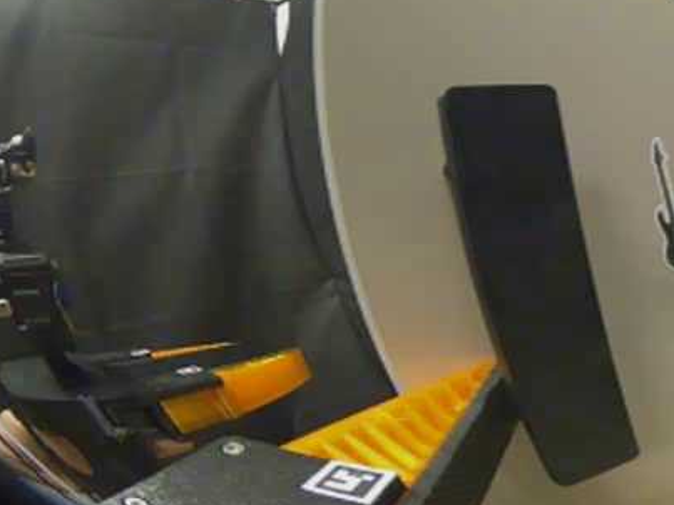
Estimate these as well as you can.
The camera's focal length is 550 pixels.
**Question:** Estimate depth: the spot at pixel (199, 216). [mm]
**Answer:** Seen from the camera, the spot at pixel (199, 216) lies at a depth of 1304 millimeters.

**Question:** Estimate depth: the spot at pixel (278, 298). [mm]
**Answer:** Seen from the camera, the spot at pixel (278, 298) lies at a depth of 1279 millimeters.

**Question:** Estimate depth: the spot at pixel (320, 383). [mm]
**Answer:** Seen from the camera, the spot at pixel (320, 383) lies at a depth of 1305 millimeters.

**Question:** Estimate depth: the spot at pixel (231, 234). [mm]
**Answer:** Seen from the camera, the spot at pixel (231, 234) lies at a depth of 1280 millimeters.

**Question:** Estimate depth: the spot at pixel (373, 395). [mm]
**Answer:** Seen from the camera, the spot at pixel (373, 395) lies at a depth of 1305 millimeters.

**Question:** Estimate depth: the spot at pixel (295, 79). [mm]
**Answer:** Seen from the camera, the spot at pixel (295, 79) lies at a depth of 1258 millimeters.

